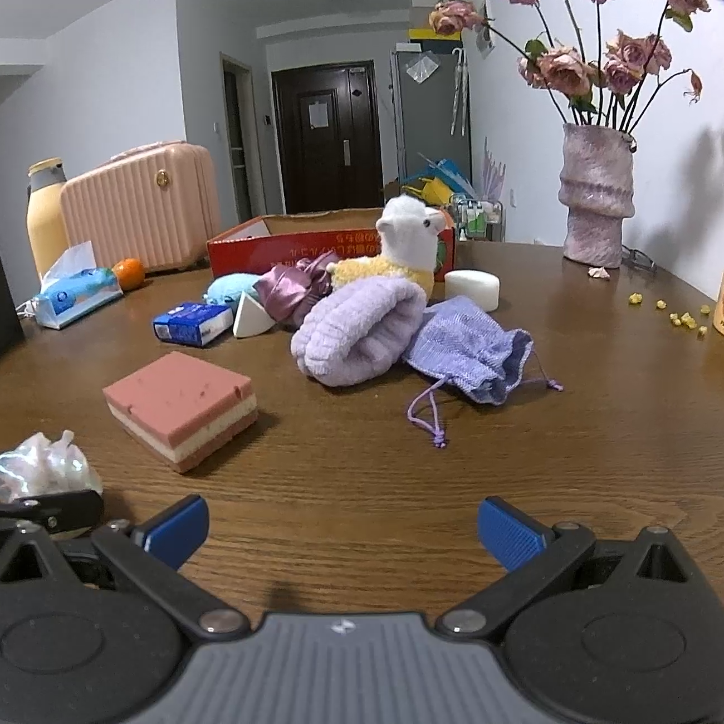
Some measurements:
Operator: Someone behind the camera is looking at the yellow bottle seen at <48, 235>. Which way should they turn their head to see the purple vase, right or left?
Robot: right
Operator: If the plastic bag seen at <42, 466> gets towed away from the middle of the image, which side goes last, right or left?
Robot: right
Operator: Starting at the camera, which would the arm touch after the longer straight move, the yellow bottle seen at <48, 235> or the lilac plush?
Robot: the yellow bottle
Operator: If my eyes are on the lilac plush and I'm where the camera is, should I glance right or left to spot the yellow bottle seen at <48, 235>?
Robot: left
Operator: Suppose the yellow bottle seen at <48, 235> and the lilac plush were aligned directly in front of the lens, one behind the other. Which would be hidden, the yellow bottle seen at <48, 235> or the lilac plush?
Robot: the yellow bottle
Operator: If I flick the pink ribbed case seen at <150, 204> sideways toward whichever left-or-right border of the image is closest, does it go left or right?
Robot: left
